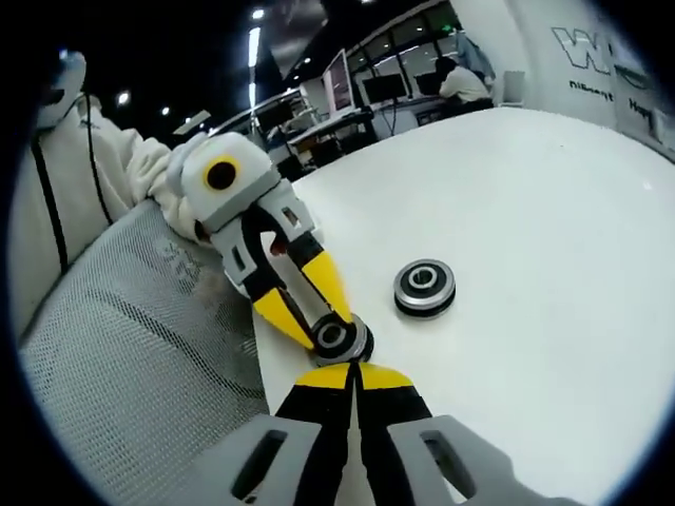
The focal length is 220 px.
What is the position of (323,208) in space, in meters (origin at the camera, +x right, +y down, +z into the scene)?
(-0.037, -0.083, 0.352)

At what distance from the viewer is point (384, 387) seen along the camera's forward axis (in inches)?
3.18

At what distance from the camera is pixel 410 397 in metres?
0.071

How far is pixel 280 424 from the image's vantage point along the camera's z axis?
0.054m

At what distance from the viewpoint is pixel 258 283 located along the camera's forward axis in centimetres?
14.6

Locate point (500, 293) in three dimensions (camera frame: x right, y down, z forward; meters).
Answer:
(0.106, 0.023, 0.127)

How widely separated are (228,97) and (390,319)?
207.22 inches

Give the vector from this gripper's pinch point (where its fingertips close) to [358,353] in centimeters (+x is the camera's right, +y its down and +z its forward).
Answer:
(0.3, -0.6, -0.1)

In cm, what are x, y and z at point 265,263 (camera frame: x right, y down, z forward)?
(-6.1, 0.2, 16.3)

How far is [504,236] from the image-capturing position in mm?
161

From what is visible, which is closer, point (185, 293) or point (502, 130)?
point (185, 293)

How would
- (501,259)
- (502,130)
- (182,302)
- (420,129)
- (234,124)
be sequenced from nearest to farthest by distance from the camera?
(501,259) → (182,302) → (502,130) → (420,129) → (234,124)

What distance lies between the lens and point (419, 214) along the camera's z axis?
23.6 cm

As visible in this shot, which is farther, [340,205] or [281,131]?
[281,131]

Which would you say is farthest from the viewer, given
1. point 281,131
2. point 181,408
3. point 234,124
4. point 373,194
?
point 234,124

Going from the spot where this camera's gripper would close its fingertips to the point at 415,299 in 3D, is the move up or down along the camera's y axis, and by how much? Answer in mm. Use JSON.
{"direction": "up", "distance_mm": 37}

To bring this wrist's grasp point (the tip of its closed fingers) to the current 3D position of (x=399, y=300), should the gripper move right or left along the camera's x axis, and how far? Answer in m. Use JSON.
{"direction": "right", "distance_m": 0.031}

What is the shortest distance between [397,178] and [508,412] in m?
0.338

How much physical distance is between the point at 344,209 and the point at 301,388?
0.876 feet

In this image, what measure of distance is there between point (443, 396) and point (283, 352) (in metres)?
0.123

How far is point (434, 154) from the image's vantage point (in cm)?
37.5

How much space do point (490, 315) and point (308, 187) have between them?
0.453 m

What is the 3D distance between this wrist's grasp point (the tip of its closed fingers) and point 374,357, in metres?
0.016

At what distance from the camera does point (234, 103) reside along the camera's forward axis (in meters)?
3.625

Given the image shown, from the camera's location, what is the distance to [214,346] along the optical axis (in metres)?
0.176

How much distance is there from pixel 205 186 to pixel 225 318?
0.151m

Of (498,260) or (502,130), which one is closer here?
(498,260)
